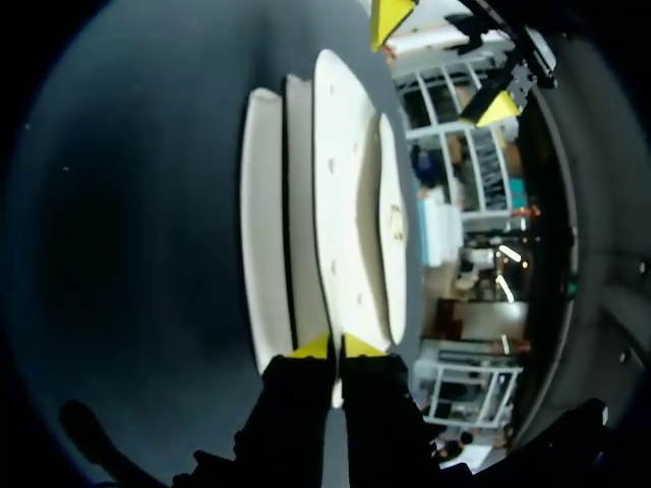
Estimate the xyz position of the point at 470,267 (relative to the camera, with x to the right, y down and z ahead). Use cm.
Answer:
(262.4, 29.8, 361.0)

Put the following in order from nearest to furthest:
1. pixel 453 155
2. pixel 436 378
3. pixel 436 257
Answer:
1. pixel 436 257
2. pixel 453 155
3. pixel 436 378

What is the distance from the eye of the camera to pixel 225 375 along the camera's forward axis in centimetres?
9.9

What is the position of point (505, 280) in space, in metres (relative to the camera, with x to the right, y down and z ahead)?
(3.249, 0.527, 3.182)

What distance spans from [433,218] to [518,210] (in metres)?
1.367

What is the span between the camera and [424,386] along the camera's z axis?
10.074 feet

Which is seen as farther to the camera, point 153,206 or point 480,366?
point 480,366

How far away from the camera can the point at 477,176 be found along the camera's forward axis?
2.050 meters

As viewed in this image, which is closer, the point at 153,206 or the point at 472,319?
the point at 153,206

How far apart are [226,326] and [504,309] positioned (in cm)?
466.5

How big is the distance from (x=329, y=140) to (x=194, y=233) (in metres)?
0.082

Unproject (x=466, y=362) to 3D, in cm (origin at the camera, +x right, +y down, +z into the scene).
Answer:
(188.7, 158.3, 240.2)

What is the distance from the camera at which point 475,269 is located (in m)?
3.555

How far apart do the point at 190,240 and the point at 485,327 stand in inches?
187.33

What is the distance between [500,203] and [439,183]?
85.9 cm

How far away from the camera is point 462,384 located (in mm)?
2471

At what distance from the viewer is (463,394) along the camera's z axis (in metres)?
2.460

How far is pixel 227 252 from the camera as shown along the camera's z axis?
109mm

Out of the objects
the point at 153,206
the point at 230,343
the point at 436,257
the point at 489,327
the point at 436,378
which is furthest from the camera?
the point at 489,327

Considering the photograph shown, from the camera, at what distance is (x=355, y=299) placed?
119 millimetres

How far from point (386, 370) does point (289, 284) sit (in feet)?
0.282

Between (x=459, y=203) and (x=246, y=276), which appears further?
(x=459, y=203)

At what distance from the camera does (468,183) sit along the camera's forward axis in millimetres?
2256
